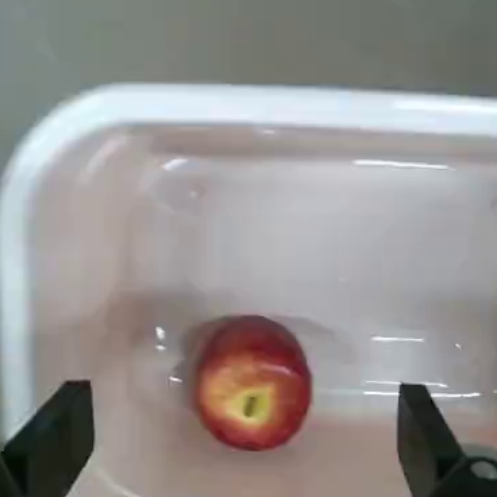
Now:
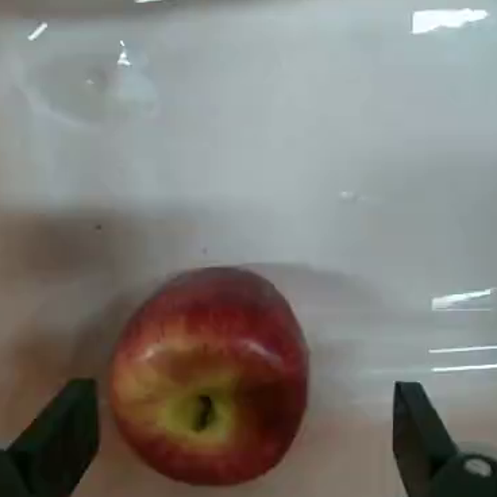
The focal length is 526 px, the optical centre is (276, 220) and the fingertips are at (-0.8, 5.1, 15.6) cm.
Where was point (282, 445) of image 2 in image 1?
[294, 428]
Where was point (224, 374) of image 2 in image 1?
[268, 385]
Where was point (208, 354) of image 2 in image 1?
[260, 373]
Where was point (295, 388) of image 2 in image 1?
[304, 395]
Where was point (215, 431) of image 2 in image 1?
[258, 418]
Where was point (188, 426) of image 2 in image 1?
[242, 414]
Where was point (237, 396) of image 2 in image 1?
[273, 398]
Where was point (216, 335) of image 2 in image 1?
[265, 362]
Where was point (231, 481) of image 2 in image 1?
[262, 448]
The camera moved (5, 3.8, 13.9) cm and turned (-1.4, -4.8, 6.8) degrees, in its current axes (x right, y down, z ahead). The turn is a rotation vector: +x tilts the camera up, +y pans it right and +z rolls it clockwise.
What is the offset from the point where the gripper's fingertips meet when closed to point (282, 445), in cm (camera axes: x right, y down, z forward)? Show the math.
Same point in image 1: (294, 428)
Lens distortion: small
With the camera's turn undone = (294, 428) rotated by (1.4, 4.8, -6.8) degrees = (362, 409)
Disparity in x = 362 − 282 = 80 px
Pixels from centre = 362 − 276 = 86 px
Depth = (focal length × move right − pixels from centre × move ahead) / disparity = (526 × 5 − 86 × 13.9) / 80 = (2630 − 1195.4) / 80 = 1434.6 / 80 = 17.9 cm
Right of the camera = (x − centre x) × depth / focal length = (282 − 276) × 17.9 / 526 = 0.2 cm
Down from the camera = (y − centre y) × depth / focal length = (445 − 220) × 17.9 / 526 = 7.7 cm
From the fingertips = (right, down, depth) − fingertips = (0.2, 7.7, 17.9) − (-0.8, 5.1, 15.6) = (1.0, 2.6, 2.3) cm
Between the fingers? no
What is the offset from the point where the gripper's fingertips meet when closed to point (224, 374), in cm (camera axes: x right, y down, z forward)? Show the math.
Same point in image 1: (268, 385)
Lens distortion: small
With the camera's turn undone = (268, 385) rotated by (1.4, 4.8, -6.8) degrees = (331, 369)
Disparity in x = 331 − 224 = 107 px
Pixels from centre = 331 − 276 = 55 px
Depth = (focal length × move right − pixels from centre × move ahead) / disparity = (526 × 5 − 55 × 13.9) / 107 = (2630 − 764.5) / 107 = 1865.5 / 107 = 17.4 cm
Right of the camera = (x − centre x) × depth / focal length = (224 − 276) × 17.4 / 526 = -1.7 cm
Down from the camera = (y − centre y) × depth / focal length = (374 − 220) × 17.4 / 526 = 5.1 cm
From the fingertips = (right, down, depth) − fingertips = (-1.7, 5.1, 17.4) − (-0.8, 5.1, 15.6) = (-0.9, 0.0, 1.8) cm
Between the fingers? no
